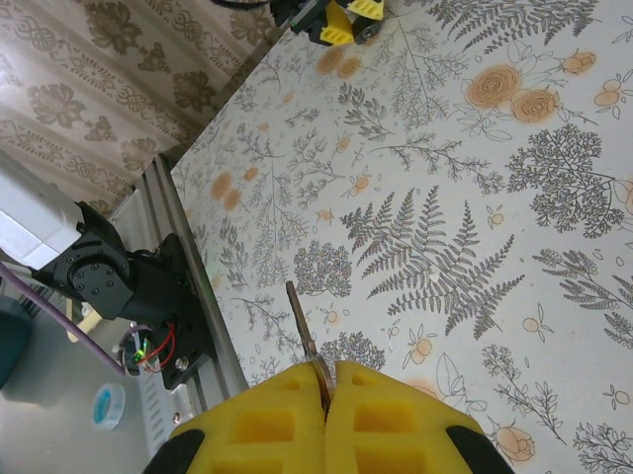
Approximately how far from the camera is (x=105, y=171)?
2.100 ft

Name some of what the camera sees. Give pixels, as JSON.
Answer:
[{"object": "key", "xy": [302, 326]}]

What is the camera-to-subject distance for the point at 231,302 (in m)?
0.393

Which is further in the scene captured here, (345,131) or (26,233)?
(345,131)

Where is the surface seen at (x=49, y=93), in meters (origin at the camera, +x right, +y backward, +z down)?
(-0.383, -0.542, -0.204)

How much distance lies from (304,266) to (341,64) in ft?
0.792

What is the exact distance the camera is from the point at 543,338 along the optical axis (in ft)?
0.715

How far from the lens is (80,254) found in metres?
0.337

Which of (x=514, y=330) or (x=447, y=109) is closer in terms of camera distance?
(x=514, y=330)

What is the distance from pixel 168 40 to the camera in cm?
57.0

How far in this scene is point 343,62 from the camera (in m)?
0.436

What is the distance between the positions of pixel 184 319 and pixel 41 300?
0.426 feet

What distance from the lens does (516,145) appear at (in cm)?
27.2

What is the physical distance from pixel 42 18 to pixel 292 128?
14.35 inches

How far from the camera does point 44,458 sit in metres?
0.496

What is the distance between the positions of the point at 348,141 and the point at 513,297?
0.707 feet

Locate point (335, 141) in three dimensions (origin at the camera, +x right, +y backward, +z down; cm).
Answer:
(1.7, -39.2, -9.7)

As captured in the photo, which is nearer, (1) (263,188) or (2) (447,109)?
(2) (447,109)
